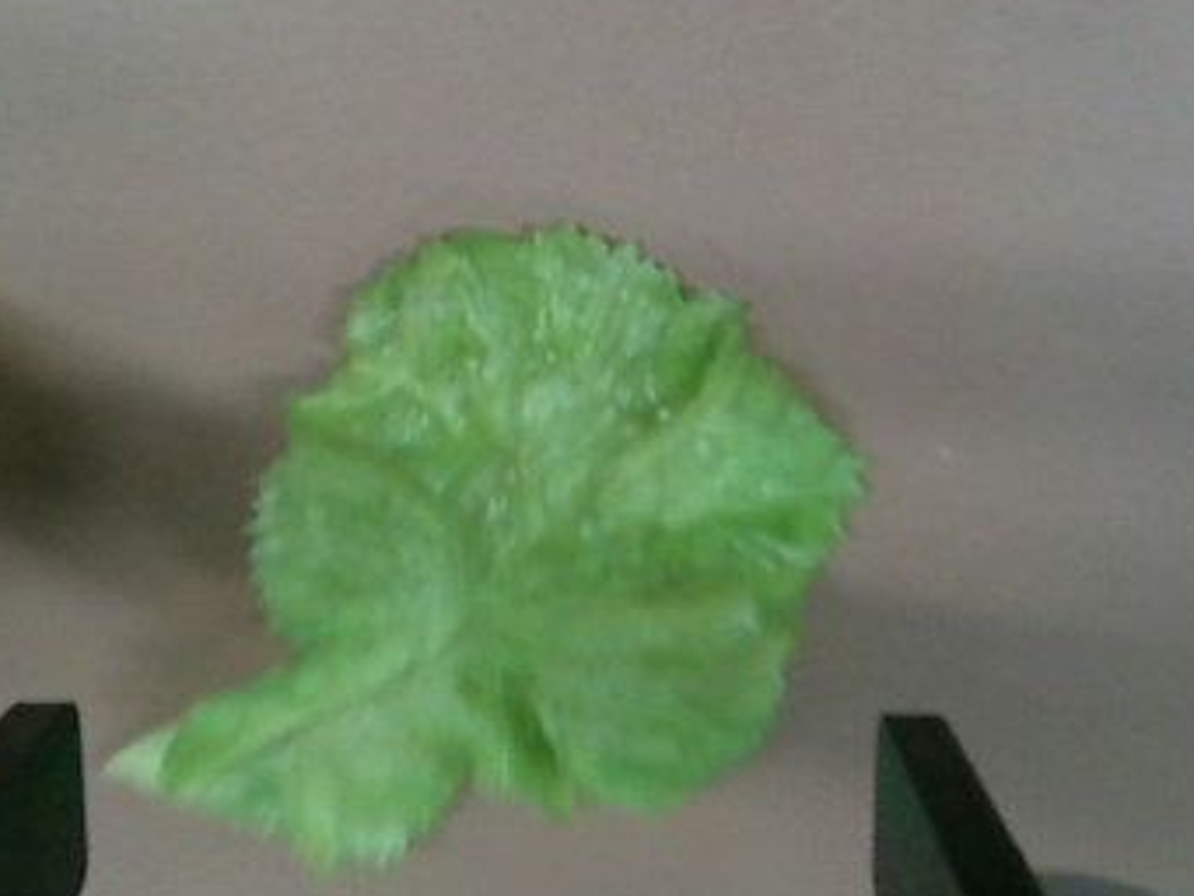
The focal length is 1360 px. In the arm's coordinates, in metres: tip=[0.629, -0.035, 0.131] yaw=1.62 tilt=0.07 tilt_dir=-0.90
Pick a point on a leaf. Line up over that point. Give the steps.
Leaf: pixel (551, 516)
Going straight down, the gripper lands at: (553, 455)
Offset right in the picture ≈ -0.001 m
Offset up in the picture ≈ -0.013 m
Picture right, in the arm's axes = (cos(yaw), sin(yaw)) = (cos(1.62), sin(1.62)) = (-0.049, 0.999)
Picture up, in the arm's axes = (-sin(yaw), cos(yaw)) = (-0.999, -0.049)
Move = offset right × picture right + offset up × picture up = -0.001 × (-0.049, 0.999) + (-0.013) × (-0.999, -0.049) = (0.013, 0.000) m
Target = tip + move = (0.629, -0.035) + (0.013, 0.000) = (0.642, -0.035) m
Length of the move = √(0.013² + 0.000²) = 0.013 m
Lined up to begin with (within 0.02 m)? 0.013 < 0.02, so yes
